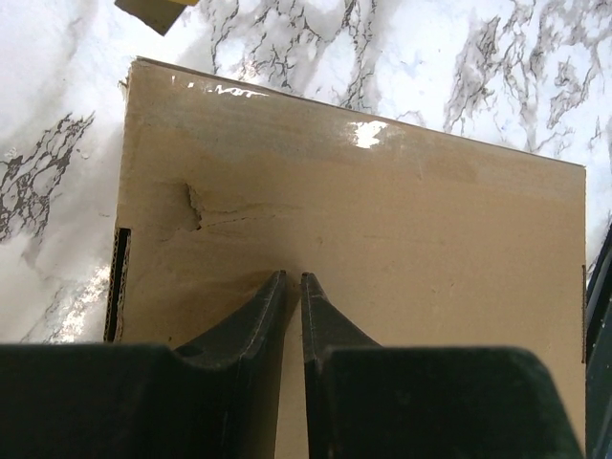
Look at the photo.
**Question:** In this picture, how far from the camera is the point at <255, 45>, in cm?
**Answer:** Close to 21.8 centimetres.

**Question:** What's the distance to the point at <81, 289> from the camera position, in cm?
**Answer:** I'd say 17.8 centimetres.

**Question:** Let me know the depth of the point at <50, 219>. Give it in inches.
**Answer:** It's about 6.9 inches away.

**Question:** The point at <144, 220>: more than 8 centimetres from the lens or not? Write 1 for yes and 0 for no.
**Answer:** 1

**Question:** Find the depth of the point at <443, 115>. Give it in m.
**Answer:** 0.272 metres or so.

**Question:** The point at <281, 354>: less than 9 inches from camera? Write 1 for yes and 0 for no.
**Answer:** 1

